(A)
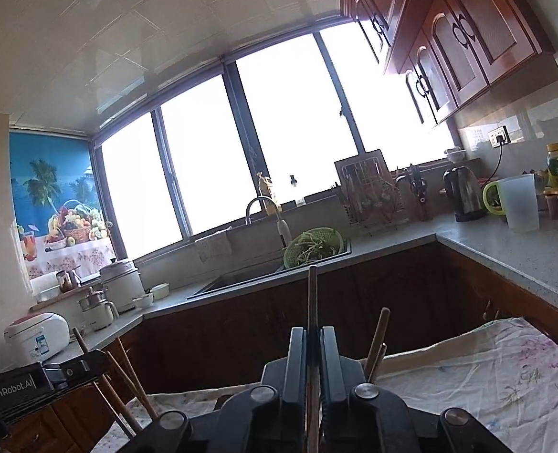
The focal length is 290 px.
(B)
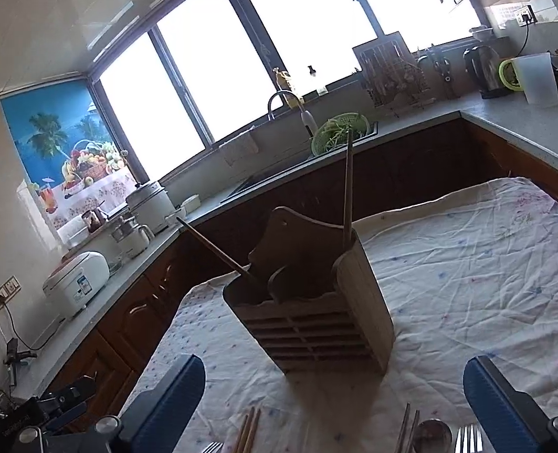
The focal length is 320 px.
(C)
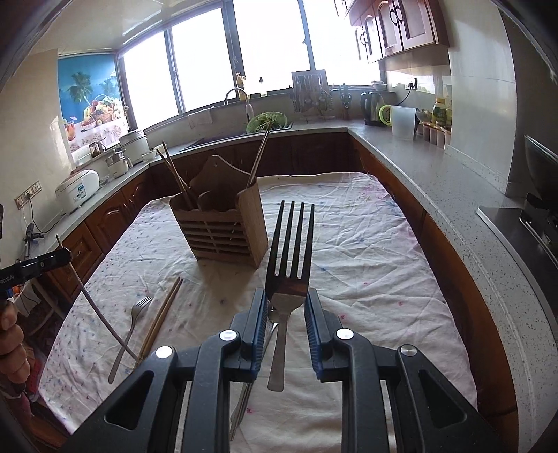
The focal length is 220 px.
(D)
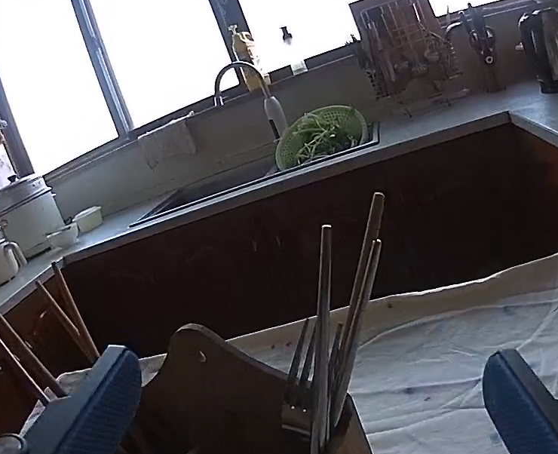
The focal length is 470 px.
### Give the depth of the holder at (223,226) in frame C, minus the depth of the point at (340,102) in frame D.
-1.31 m

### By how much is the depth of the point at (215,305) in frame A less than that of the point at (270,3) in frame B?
0.46 m

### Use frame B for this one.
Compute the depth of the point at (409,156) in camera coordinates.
1.18 m

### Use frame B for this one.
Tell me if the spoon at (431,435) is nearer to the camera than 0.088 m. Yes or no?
no

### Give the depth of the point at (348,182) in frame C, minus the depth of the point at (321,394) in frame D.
0.38 m

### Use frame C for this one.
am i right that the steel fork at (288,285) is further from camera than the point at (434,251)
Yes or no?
no

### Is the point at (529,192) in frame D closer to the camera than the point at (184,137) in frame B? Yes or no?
yes

